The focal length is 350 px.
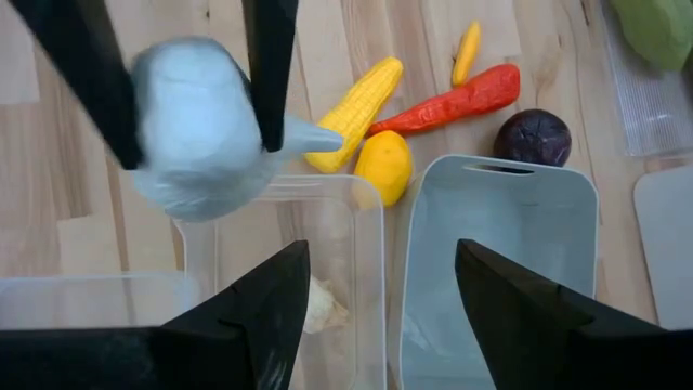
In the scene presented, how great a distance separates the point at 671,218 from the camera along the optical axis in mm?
349

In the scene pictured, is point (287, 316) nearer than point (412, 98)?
Yes

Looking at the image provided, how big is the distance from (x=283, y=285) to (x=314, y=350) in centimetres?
25.5

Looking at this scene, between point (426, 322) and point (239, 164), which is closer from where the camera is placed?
point (239, 164)

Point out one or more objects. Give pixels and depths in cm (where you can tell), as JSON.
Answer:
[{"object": "yellow corn", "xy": [354, 111], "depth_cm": 28.9}, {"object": "red chili", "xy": [446, 102], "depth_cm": 30.8}, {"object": "grey bin", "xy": [525, 228], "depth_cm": 32.9}, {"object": "small yellow pepper", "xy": [466, 51], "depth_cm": 33.1}, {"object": "lemon", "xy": [383, 168], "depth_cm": 28.0}, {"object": "clear bin", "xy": [249, 233]}]

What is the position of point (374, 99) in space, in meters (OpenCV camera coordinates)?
(0.021, -0.083, 0.296)

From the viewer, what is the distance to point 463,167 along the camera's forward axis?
27.2 centimetres

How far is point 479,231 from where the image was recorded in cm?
32.8

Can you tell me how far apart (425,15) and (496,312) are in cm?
33.0

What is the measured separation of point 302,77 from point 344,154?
3.48 inches

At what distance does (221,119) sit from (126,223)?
256 mm

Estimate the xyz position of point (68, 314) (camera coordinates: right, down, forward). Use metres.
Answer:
(-0.229, 0.095, 0.281)

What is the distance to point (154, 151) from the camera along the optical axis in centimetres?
9.3

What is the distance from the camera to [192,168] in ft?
0.294

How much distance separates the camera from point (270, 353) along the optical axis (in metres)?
0.070

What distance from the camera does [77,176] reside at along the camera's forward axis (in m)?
0.289

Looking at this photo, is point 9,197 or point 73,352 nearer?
point 73,352

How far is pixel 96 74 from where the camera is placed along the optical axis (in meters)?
0.085
